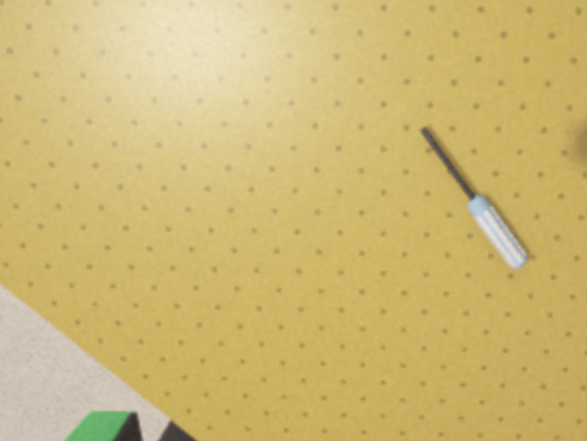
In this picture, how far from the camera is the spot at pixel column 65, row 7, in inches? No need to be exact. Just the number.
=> 15
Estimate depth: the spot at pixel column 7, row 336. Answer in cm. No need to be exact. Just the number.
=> 134
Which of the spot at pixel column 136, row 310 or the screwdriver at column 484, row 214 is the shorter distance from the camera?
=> screwdriver at column 484, row 214
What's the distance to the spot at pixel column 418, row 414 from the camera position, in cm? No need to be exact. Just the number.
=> 44
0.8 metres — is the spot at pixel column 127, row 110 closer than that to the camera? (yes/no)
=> Yes
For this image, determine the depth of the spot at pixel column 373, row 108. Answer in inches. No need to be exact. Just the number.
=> 15
